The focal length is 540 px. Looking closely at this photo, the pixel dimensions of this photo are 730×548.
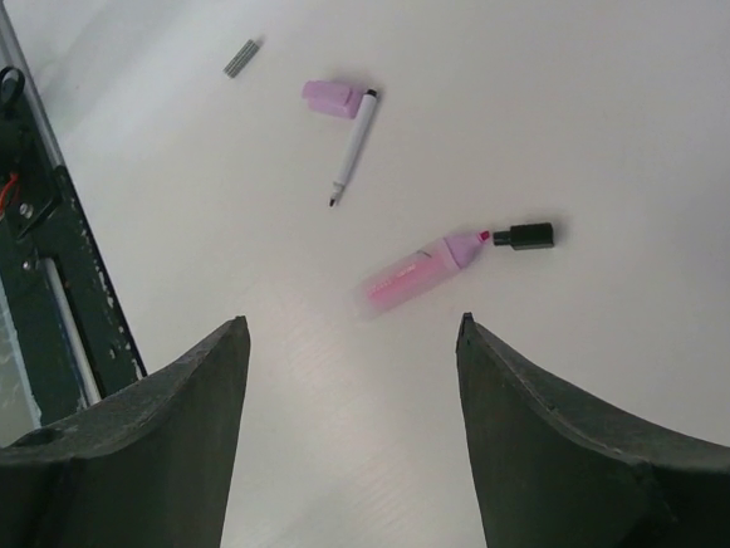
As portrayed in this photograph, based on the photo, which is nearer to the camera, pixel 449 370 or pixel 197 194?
pixel 449 370

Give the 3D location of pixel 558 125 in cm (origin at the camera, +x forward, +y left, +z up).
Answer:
(32.9, -11.7, 9.0)

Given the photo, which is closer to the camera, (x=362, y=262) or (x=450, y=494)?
(x=450, y=494)

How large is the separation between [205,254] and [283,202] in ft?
0.264

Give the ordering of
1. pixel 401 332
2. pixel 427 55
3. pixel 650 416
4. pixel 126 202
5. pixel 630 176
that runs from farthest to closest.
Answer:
1. pixel 126 202
2. pixel 427 55
3. pixel 401 332
4. pixel 630 176
5. pixel 650 416

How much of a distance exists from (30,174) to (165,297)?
23.7 centimetres

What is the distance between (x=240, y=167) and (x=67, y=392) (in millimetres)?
248

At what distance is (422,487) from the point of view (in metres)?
0.323

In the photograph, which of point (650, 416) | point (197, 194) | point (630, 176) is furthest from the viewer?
point (197, 194)

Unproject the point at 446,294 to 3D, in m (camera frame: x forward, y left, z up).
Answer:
(0.339, -0.051, -0.013)

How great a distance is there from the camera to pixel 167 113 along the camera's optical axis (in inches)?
19.09

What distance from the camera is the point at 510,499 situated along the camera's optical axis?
0.099m

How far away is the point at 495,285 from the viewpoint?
32.7cm

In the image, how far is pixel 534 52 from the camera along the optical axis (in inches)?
13.55

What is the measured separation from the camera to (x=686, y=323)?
28.0 cm

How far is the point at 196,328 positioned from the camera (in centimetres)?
42.2

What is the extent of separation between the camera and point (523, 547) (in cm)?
9.2

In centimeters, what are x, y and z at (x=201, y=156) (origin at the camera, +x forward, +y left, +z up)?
(45.6, 13.8, 10.0)

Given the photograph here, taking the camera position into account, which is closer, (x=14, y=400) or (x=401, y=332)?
(x=401, y=332)

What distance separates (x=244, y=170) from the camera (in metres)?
0.432

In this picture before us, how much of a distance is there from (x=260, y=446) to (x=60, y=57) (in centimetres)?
48.7

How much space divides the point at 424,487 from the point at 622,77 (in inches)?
10.58

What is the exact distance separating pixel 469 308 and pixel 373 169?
12.1 cm
